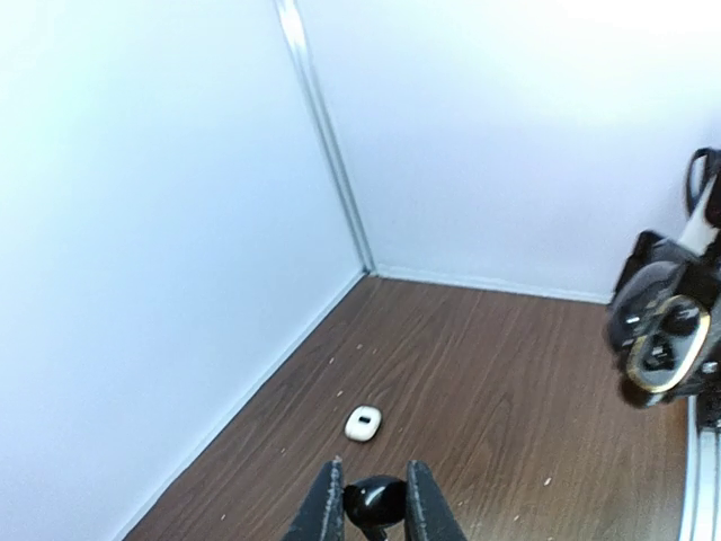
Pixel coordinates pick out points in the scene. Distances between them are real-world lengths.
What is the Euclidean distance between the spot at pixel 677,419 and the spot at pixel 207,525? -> 0.687 meters.
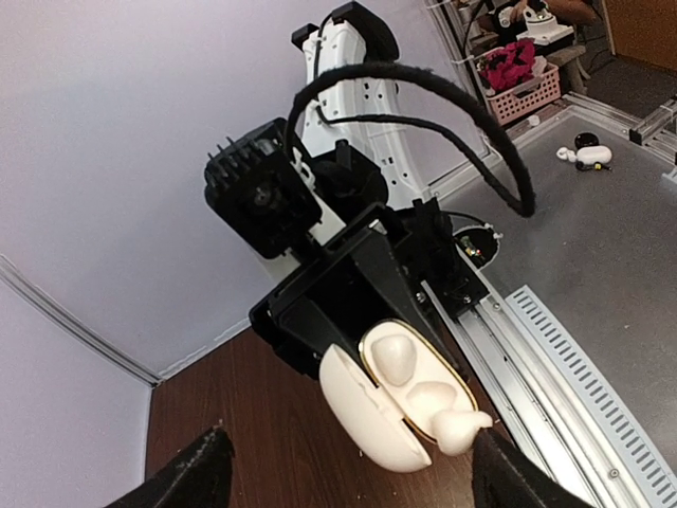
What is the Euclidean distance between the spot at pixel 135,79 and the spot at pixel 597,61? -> 2.918 meters.
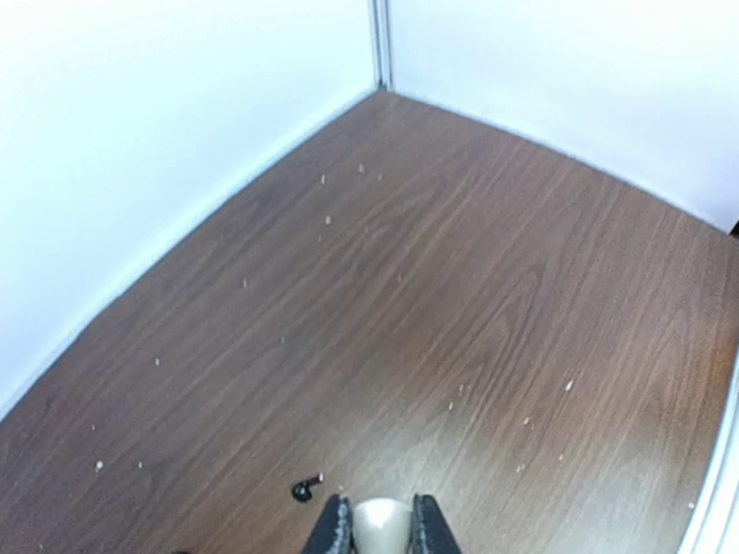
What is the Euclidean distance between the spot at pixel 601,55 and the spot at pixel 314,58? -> 0.455 meters.
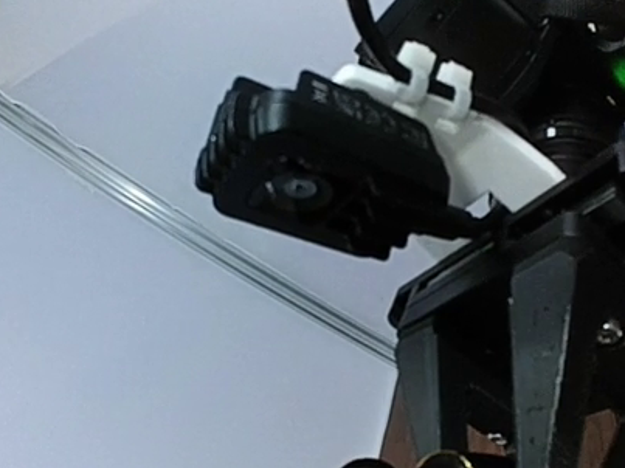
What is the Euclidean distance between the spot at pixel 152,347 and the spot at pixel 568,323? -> 0.762 meters.
